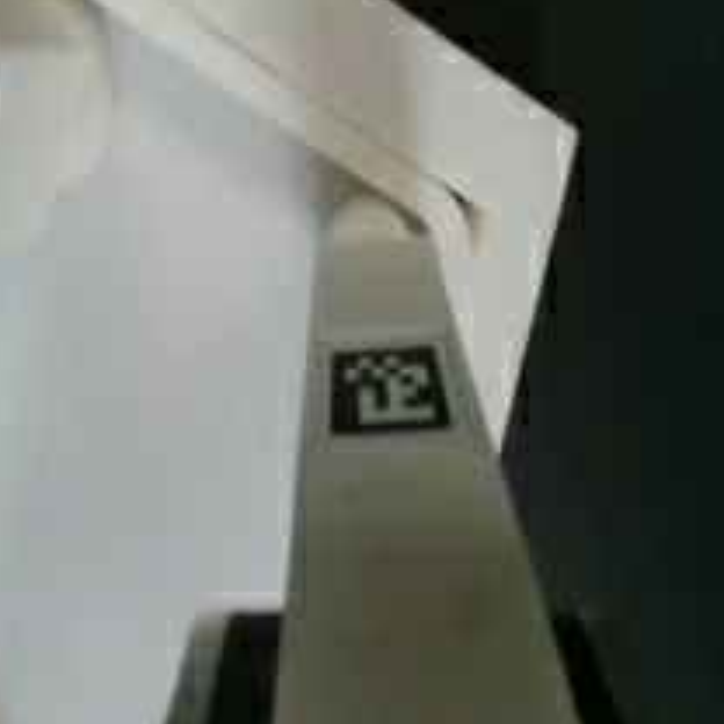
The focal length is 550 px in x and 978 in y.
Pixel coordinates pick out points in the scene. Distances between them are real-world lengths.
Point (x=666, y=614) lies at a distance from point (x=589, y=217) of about 95mm.
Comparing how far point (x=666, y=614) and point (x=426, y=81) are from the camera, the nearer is point (x=426, y=81).
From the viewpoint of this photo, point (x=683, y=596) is 211mm away.
